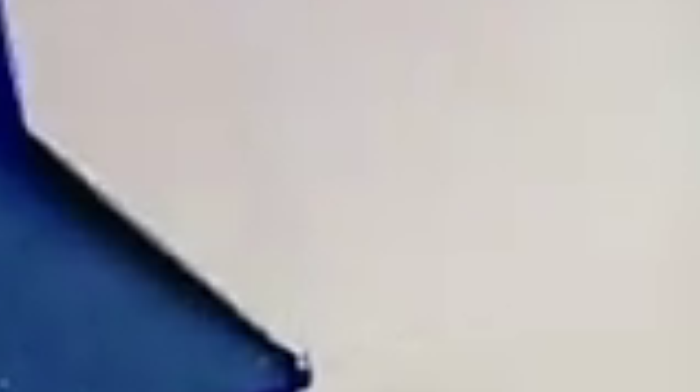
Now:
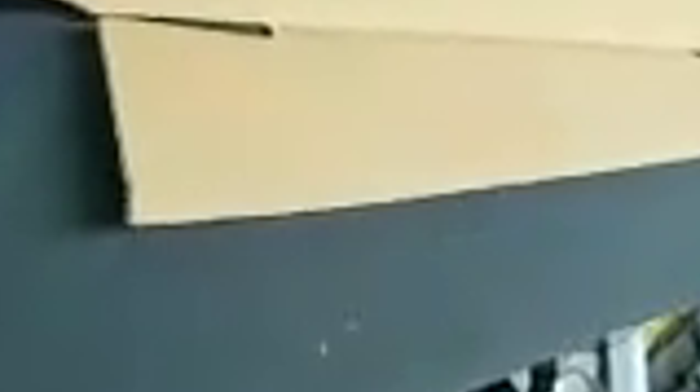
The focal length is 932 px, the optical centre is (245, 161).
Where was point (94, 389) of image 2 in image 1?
out of view
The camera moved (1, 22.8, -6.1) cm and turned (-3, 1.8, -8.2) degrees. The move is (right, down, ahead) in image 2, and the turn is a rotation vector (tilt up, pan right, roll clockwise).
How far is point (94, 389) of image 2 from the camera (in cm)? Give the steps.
In image 1: out of view, so can't triangulate
Depth by eye ≈ 15.9 cm
